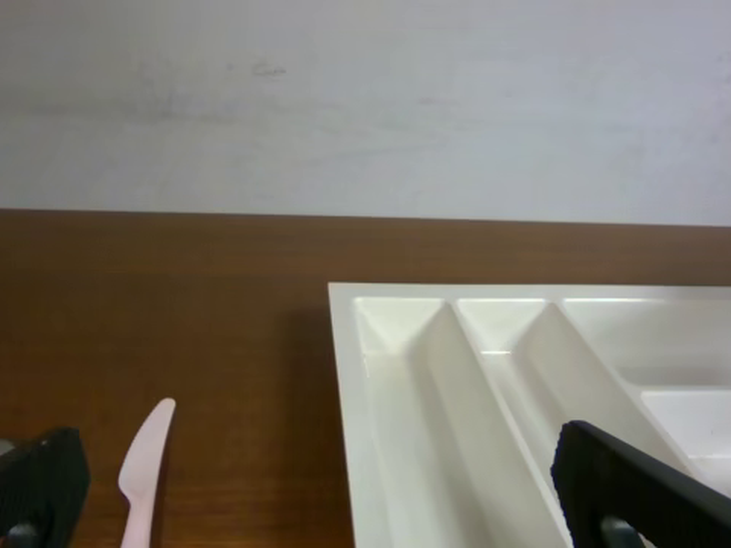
[request] Could you work out the distance between the surface at [612, 446] and the surface at [61, 174]? Use centimeters. Number only.
[reply] 63
[request] Which is closer to where the photo was taken from, the surface at [612, 446] or the surface at [727, 483]?
[reply] surface at [612, 446]
[request] Estimate the distance from the camera to the surface at [207, 219]. Use centimeters. Number only.
[reply] 58
[request] Looking from the camera, how much further away is the surface at [131, 146] than the surface at [296, 358]? Use centimeters. Number only.
[reply] 17
